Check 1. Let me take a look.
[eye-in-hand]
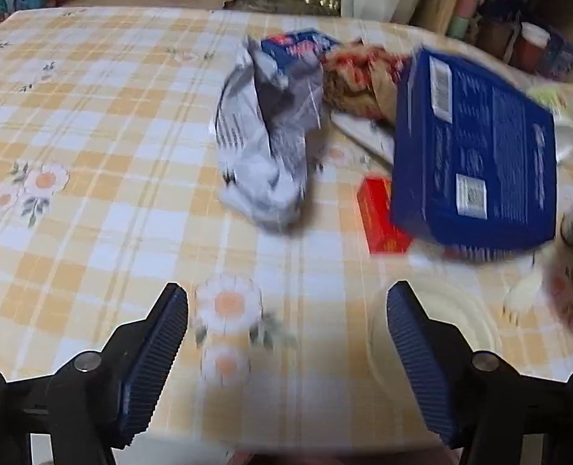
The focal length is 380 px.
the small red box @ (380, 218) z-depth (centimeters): 24.4
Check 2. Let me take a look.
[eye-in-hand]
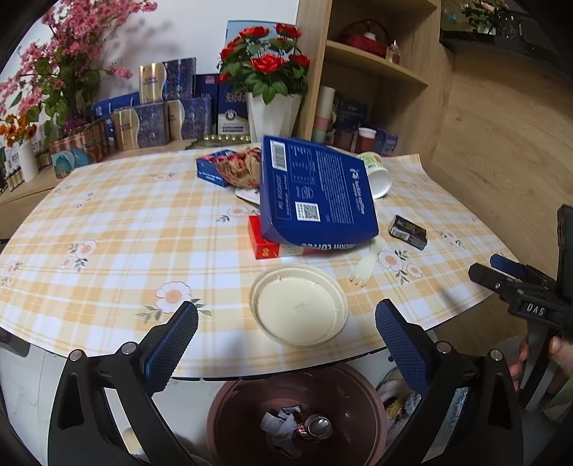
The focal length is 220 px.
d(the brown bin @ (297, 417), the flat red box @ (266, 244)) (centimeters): 39.9
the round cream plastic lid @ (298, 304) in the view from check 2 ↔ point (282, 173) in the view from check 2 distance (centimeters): 13.8
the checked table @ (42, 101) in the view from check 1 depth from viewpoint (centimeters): 30.6
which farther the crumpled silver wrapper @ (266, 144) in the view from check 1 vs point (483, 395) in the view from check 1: crumpled silver wrapper @ (266, 144) in the view from check 1
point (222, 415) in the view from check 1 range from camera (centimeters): 17.5
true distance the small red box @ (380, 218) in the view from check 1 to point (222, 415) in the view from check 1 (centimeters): 15.6
